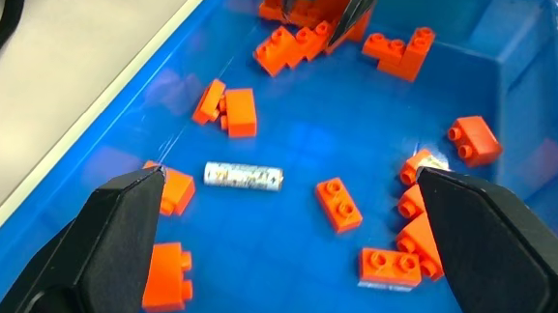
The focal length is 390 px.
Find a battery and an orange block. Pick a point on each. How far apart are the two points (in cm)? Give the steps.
Battery: at (223, 174), depth ≈ 21.8 cm
Orange block: at (167, 294), depth ≈ 17.6 cm
Difference across the image ≈ 5.8 cm
Depth difference = 21.8 - 17.6 = 4.2 cm
Distance = sqrt(difference across the image^2 + depth difference^2) = sqrt(5.8^2 + 4.2^2) = 7.2 cm
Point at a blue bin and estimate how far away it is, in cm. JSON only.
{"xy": [275, 277], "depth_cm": 19.7}
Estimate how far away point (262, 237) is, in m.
0.21
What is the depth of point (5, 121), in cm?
24.7
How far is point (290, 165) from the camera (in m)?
0.24
